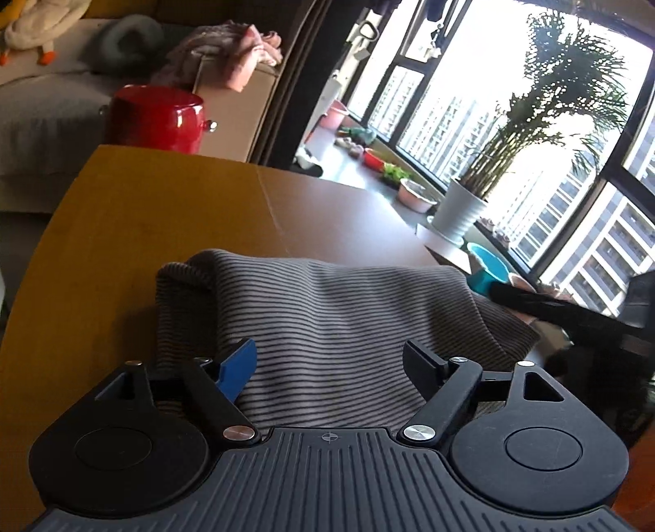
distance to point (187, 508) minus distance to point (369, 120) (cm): -338
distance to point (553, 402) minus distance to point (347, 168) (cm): -243
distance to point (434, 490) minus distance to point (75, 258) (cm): -16
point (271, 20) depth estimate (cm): 97
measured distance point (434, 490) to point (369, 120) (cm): 389
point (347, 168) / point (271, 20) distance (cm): 158
